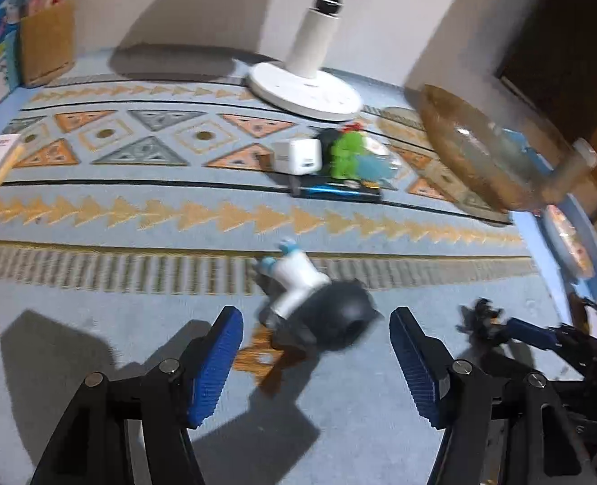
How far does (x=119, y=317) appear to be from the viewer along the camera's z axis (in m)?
0.123

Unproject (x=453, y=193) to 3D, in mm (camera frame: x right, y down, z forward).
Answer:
(195, -62, 307)

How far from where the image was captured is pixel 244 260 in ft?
0.555

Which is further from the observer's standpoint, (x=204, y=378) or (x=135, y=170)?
(x=135, y=170)

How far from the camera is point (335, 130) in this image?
24.0cm

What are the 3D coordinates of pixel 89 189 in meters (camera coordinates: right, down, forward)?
(-0.156, -0.038, 0.160)

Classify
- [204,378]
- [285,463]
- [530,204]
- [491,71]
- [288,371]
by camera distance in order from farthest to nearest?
[491,71], [530,204], [288,371], [285,463], [204,378]

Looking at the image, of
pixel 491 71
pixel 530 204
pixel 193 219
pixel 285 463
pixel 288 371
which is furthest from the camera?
pixel 491 71

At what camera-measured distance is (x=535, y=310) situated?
0.760 feet

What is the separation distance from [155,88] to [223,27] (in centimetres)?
16.4

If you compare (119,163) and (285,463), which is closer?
(285,463)

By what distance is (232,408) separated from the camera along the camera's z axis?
0.117m

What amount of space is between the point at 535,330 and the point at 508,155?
378 mm

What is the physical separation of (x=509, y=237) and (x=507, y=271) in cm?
8.1

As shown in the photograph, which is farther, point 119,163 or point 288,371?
point 119,163

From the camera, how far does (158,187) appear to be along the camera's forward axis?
181mm

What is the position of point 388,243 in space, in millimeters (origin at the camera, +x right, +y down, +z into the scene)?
(72, 1, 216)

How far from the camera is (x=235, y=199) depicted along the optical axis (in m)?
0.196

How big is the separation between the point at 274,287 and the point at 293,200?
7.7 centimetres

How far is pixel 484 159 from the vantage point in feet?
0.803

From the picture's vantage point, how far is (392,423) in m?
0.131

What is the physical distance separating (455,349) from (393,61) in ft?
1.502

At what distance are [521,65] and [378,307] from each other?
48.5cm
